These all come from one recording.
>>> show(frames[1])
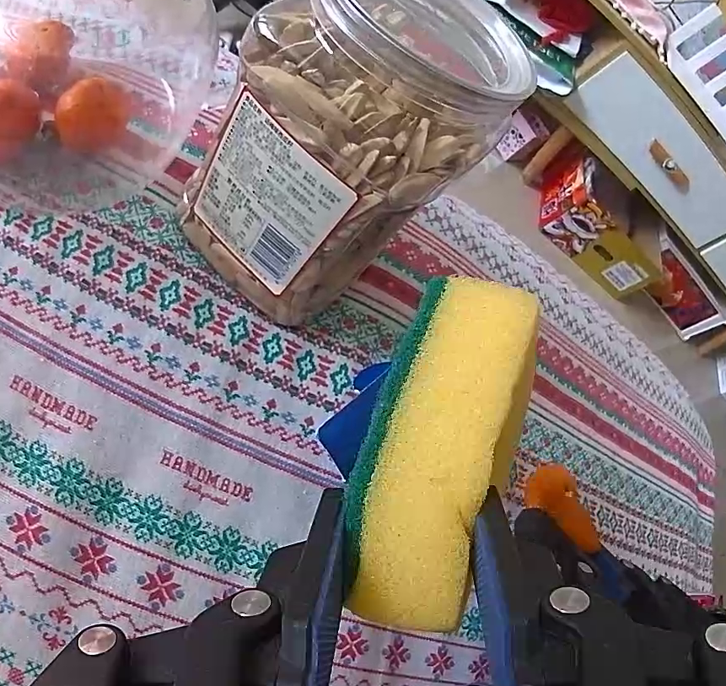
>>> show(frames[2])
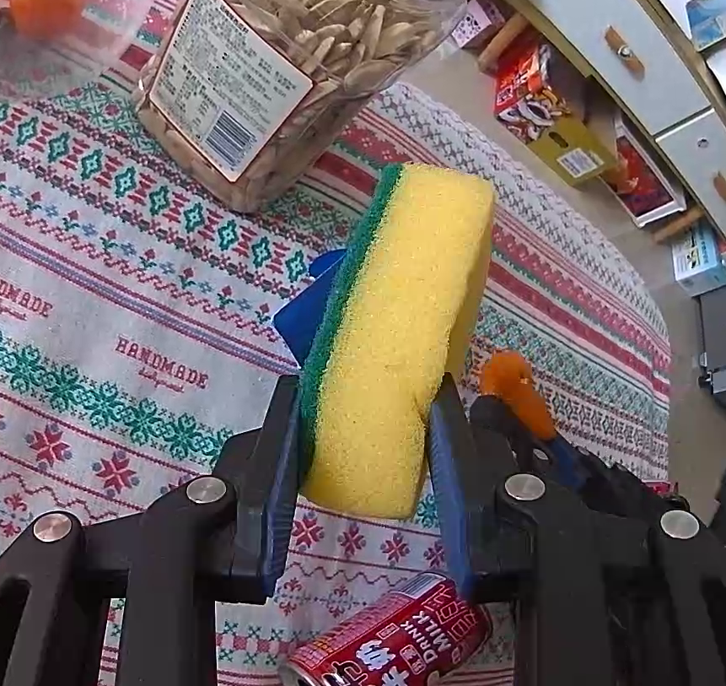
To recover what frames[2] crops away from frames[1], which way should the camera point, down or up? Up
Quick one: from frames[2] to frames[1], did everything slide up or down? Down
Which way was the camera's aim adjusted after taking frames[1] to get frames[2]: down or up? Down
